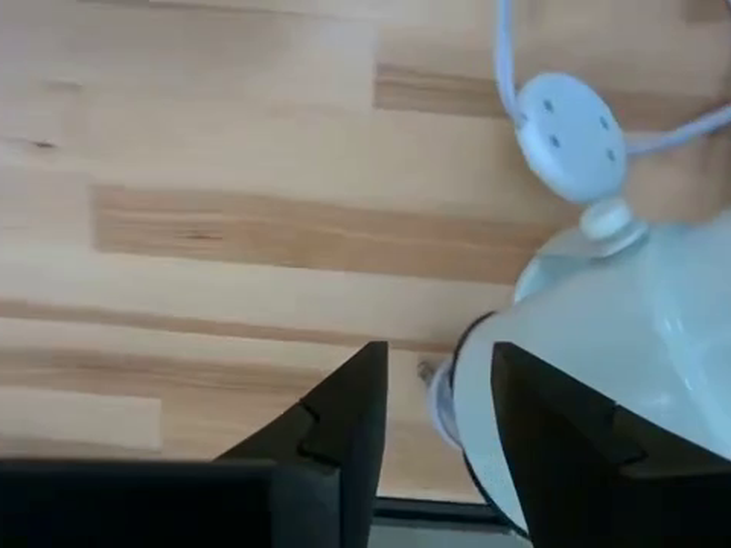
3D distance between the point at 620,149 and the point at 494,159 (cm)	6
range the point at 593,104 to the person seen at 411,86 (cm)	person not found
white cylinder (x, y)	698,335
